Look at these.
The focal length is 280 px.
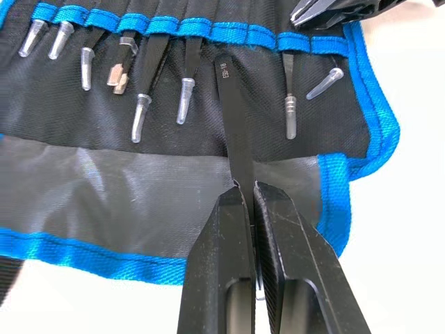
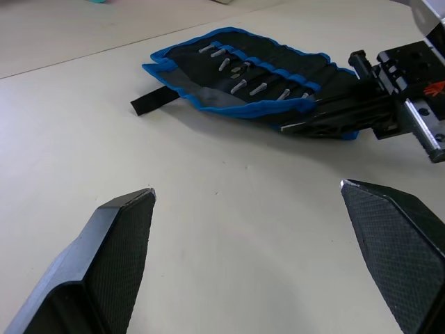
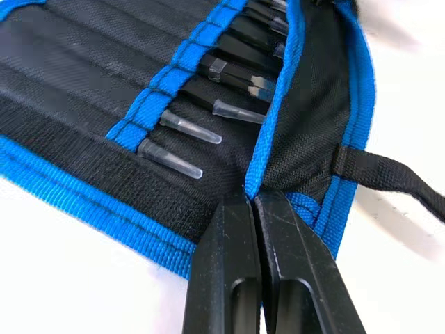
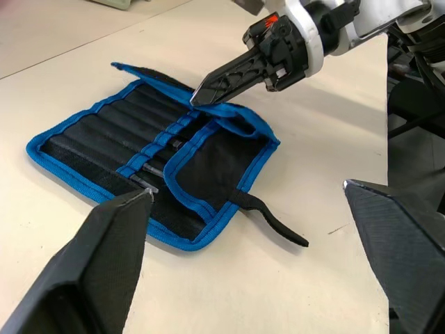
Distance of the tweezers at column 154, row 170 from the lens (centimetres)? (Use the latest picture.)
22.1 centimetres
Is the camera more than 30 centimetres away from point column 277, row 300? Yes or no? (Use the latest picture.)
no
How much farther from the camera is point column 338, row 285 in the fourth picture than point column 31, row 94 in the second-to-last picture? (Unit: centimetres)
9.2 centimetres
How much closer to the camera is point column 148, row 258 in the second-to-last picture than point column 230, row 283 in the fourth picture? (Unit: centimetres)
9.6 centimetres
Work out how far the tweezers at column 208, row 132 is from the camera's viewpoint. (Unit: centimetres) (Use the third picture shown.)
10.6 centimetres
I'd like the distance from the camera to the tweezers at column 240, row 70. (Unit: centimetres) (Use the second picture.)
27.5 centimetres
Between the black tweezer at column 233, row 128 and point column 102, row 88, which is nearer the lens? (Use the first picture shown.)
the black tweezer at column 233, row 128
